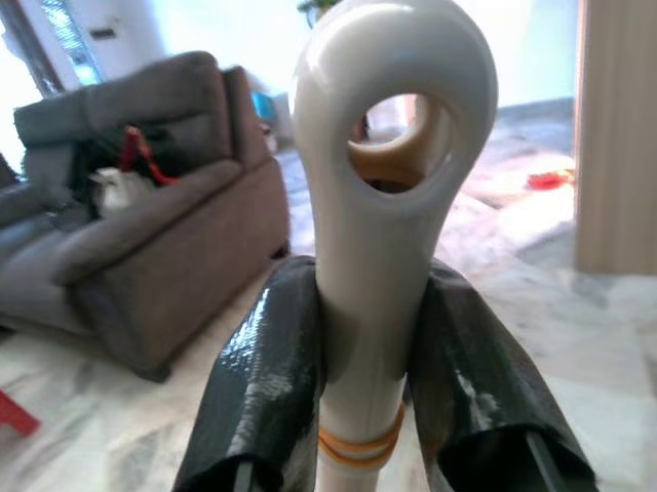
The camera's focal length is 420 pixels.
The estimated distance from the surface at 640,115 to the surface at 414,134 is 1247 mm.
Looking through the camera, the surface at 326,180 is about 63 mm away.
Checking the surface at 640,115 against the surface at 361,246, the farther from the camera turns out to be the surface at 640,115.
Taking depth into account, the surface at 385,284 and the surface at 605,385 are 1117 mm apart.
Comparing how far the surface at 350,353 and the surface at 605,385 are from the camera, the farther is the surface at 605,385.
